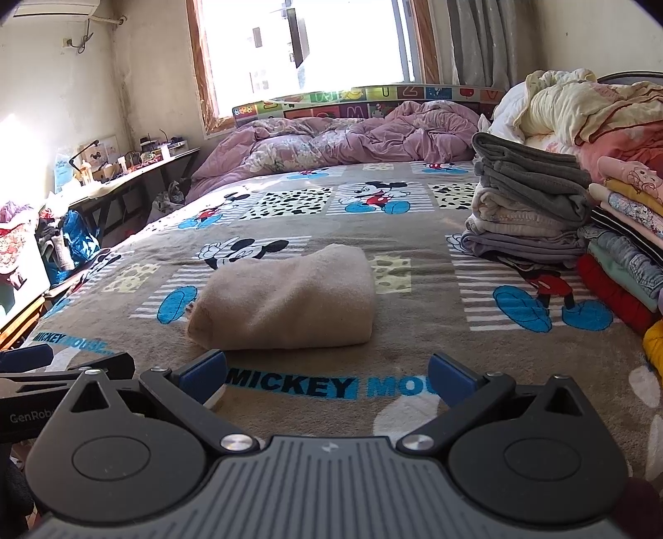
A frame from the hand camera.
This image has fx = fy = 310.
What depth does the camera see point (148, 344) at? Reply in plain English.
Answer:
Along the camera's viewing axis, point (148, 344) is 44.8 centimetres out.
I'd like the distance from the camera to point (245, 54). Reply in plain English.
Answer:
Relative to the camera, point (245, 54) sits at a depth of 160.6 centimetres.
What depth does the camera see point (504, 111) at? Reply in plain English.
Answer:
In camera coordinates, point (504, 111) has a depth of 92.2 centimetres.
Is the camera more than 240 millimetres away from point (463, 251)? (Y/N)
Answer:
Y
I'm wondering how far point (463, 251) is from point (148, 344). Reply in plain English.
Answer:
In the real scene, point (148, 344) and point (463, 251) are separated by 61.5 centimetres, point to point.
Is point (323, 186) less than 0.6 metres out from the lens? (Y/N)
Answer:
N
